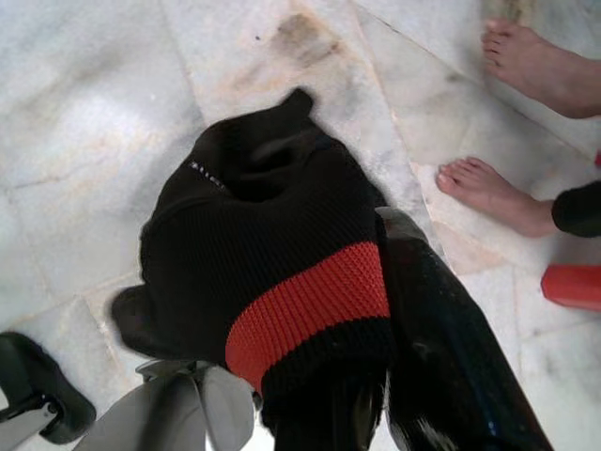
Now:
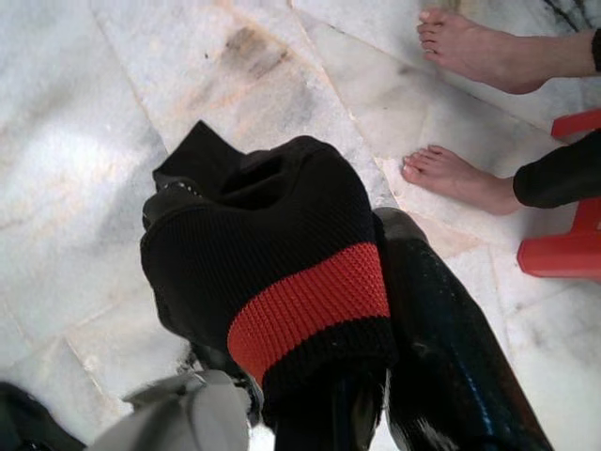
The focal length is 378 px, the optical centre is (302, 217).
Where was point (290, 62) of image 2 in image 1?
[340, 55]
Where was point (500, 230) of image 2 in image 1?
[527, 252]
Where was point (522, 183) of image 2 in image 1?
[561, 208]
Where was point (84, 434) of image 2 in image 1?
[91, 392]
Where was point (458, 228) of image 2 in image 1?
[485, 245]
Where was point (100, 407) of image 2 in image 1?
[110, 370]
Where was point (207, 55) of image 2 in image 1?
[258, 37]
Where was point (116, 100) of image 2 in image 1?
[164, 70]
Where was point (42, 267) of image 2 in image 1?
[72, 225]
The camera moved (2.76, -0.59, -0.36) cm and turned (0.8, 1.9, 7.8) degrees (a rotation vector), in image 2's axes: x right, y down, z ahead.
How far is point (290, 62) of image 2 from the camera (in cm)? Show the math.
Same point in image 1: (340, 55)
Lens distortion: small
Without the rotation = (340, 55) rotated by (-0.8, -1.9, -7.8) degrees = (305, 59)
Shift in x = 305 − 290 = 15 px
Pixels from centre = 305 − 302 = 3 px
Depth = (focal length × move right − pixels from centre × move ahead) / shift = (378 × 2.76 − 3 × (-0.36)) / 15 = (1043.28 − (-1.08)) / 15 = 1044.36 / 15 = 69.6 cm
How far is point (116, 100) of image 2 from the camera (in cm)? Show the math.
Same point in image 1: (164, 70)
Lens distortion: small
Without the rotation = (164, 70) rotated by (-0.8, -1.9, -7.8) degrees = (132, 95)
Shift in x = 132 − 116 = 16 px
Pixels from centre = 132 − 302 = -170 px
Depth = (focal length × move right − pixels from centre × move ahead) / shift = (378 × 2.76 − (-170) × (-0.36)) / 16 = (1043.28 − 61.2) / 16 = 982.08 / 16 = 61.4 cm
